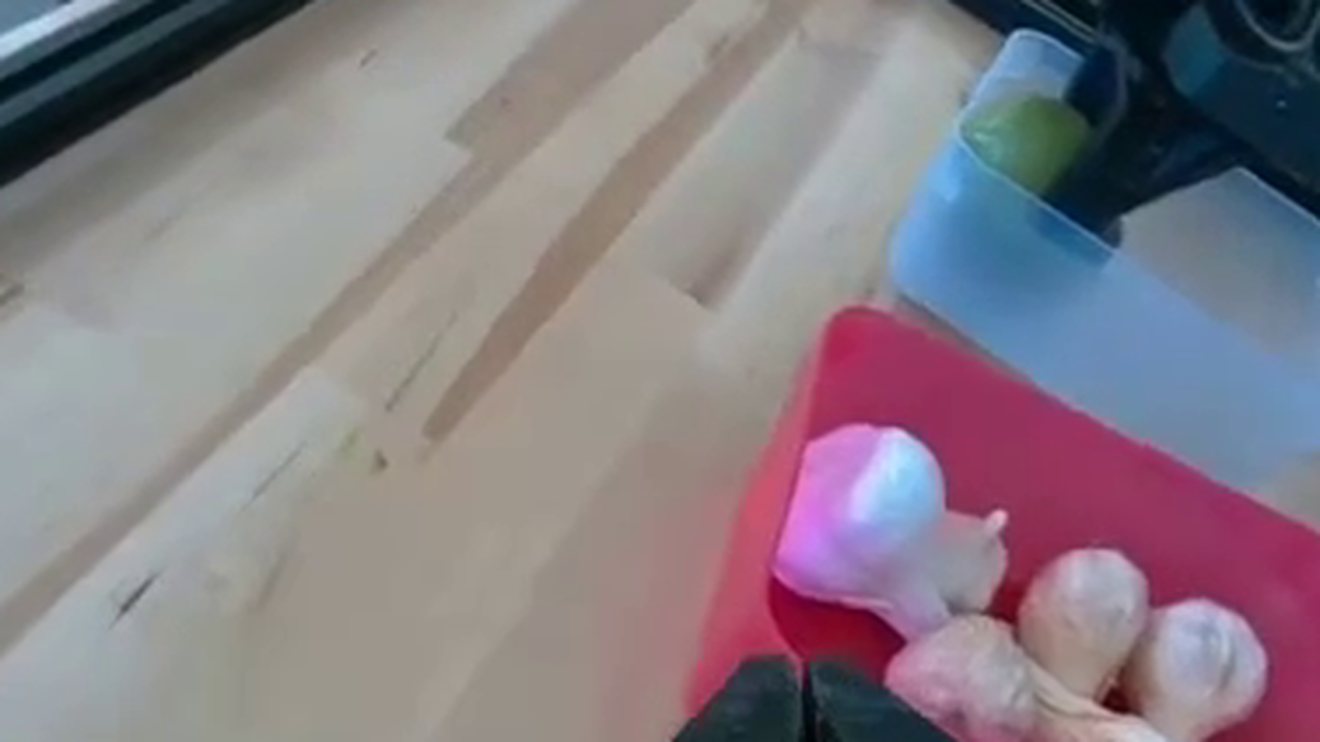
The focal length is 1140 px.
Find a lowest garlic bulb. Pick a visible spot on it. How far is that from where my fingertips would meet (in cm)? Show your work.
Where the fingertips would meet: at (809, 716), depth ≈ 11.0 cm
Lowest garlic bulb: at (957, 670), depth ≈ 29.6 cm
Ahead = object depth − fingertip depth = 29.6 − 11.0 = 18.6 cm
Right of the fingertips ≈ 5.6 cm
Down from the fingertips ≈ 2.1 cm
Distance = √(ahead² + right² + down²) = √(18.6² + 5.6² + 2.1²) = 19.5 cm
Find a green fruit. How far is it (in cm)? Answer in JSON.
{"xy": [1027, 134], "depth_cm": 42.1}
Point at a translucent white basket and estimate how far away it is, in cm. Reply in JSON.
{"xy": [1199, 334], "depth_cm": 40.2}
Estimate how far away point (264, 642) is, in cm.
26.9
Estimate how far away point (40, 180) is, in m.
0.32
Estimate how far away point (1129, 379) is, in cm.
42.8
